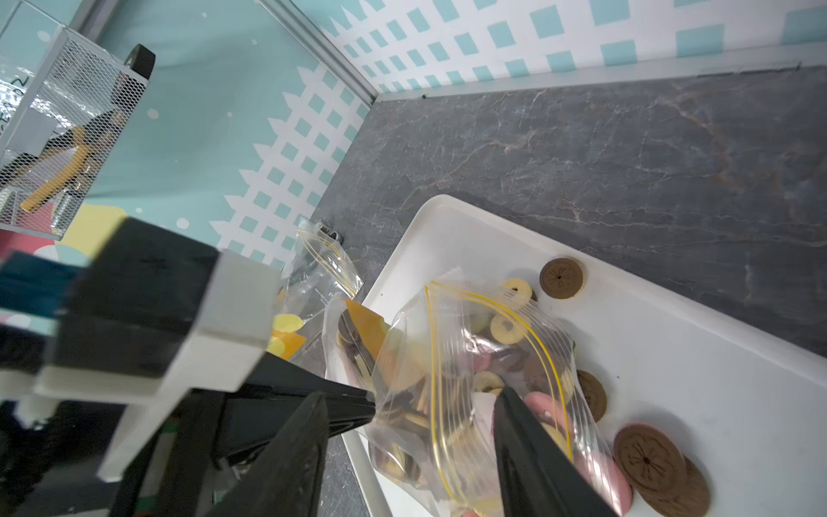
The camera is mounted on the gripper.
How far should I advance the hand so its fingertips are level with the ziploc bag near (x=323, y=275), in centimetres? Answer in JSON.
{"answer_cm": 30.9}
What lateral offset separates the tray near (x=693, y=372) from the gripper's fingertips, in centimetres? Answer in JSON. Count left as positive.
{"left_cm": -16.3}
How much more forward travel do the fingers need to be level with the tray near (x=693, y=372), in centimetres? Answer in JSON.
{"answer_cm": 5.7}
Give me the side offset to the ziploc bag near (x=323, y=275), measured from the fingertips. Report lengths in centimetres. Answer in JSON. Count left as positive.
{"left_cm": 12.7}
